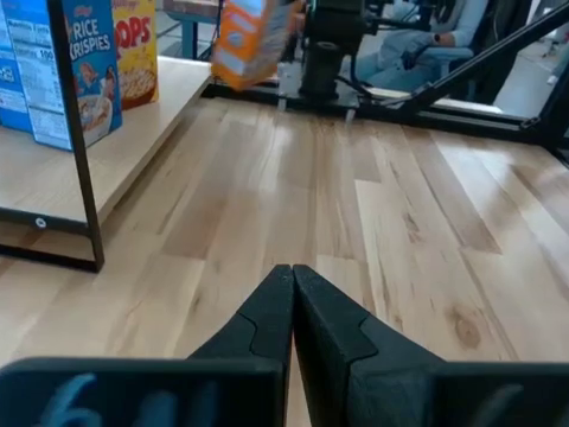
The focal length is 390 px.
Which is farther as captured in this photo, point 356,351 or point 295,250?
point 295,250

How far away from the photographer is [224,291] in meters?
0.28

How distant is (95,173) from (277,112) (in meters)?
0.34

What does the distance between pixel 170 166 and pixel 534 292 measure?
14.12 inches

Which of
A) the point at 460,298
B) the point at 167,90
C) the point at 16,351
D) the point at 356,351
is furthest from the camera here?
the point at 167,90

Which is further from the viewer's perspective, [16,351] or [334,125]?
[334,125]

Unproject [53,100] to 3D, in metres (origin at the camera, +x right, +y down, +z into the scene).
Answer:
(-0.183, -0.090, 0.292)

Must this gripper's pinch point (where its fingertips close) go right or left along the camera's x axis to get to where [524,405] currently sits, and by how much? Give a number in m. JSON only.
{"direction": "right", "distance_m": 0.020}

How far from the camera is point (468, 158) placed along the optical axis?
1.781 ft

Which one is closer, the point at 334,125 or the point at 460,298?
the point at 460,298

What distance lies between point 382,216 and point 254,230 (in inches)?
5.29

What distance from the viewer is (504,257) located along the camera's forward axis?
0.36 m

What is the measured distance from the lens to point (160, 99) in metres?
0.45

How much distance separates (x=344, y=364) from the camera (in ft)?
0.20

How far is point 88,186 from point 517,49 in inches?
23.06

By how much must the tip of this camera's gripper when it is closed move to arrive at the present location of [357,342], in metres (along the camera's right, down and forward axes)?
(0.009, 0.001, -0.045)

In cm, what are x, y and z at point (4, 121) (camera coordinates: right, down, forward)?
(-25.3, -8.3, 33.0)

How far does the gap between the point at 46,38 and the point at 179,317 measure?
0.725 ft

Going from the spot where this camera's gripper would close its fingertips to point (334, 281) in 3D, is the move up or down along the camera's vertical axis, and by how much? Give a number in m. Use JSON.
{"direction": "down", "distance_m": 0.033}

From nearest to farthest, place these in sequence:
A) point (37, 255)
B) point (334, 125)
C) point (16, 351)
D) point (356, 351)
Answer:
point (356, 351) → point (16, 351) → point (37, 255) → point (334, 125)

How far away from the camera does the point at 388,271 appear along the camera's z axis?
12.67 inches

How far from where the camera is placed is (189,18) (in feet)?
4.94

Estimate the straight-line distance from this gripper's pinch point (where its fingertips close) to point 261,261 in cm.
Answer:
19.9

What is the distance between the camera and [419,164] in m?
0.51

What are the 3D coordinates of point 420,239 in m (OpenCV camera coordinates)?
(0.127, 0.024, 0.368)

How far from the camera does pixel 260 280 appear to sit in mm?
291

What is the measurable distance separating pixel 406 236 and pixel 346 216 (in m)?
0.06
